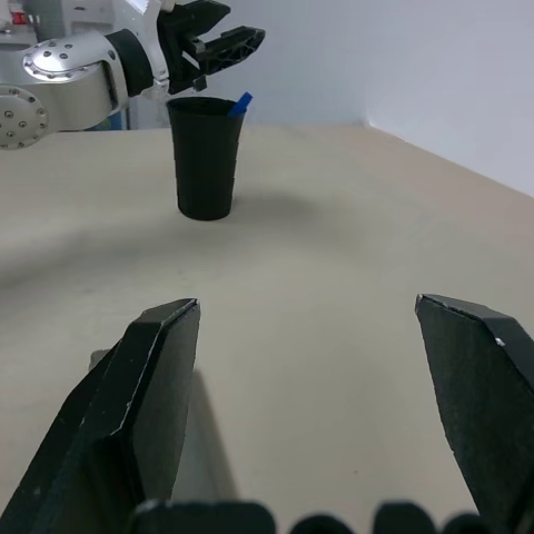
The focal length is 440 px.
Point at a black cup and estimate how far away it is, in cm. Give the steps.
Location: (209, 171)
Endpoints: (176, 161), (236, 155)
Apparent span = √((236 − 176)² + (161 − 155)²) = 60 px
True span ≈ 6.1 cm
Distance = focal length × true span ÷ apparent span = 440 × 6.1 ÷ 60 = 44.7 cm
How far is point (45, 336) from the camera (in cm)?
29.3
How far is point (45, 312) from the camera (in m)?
0.313
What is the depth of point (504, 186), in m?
0.652
